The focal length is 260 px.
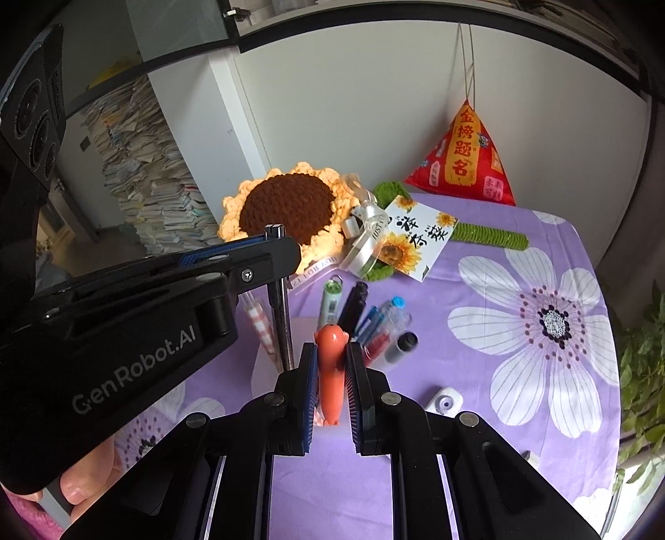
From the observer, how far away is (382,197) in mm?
334

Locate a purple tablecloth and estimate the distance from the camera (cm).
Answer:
[491, 416], 17.1 cm

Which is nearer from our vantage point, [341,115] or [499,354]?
[499,354]

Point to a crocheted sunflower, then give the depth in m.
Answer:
(287, 208), 0.293 m

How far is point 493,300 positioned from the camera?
0.788 ft

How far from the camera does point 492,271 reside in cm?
26.2

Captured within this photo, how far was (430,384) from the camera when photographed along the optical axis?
0.672ft

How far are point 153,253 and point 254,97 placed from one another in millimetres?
1332

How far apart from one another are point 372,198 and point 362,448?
270 mm

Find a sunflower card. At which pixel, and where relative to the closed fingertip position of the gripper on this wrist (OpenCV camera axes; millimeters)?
[412,239], offset (93, -88, 152)

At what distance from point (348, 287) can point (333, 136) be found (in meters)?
0.430

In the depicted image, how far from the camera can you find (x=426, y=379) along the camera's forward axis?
208 millimetres

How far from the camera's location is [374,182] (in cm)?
60.4

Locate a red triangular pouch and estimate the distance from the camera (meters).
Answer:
[461, 162], 0.365 meters

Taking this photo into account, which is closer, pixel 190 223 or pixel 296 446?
pixel 296 446

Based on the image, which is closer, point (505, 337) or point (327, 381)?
point (327, 381)

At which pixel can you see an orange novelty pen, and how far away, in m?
(331, 374), 0.118 m

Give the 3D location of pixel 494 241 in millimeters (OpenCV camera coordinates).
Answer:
(210, -54, 276)

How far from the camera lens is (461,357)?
0.213 metres

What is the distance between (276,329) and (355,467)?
0.464ft

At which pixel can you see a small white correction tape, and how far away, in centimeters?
(445, 401), 17.7 centimeters

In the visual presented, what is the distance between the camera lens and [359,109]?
46.1 cm

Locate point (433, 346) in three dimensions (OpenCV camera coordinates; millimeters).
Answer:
(99, 60, 226)
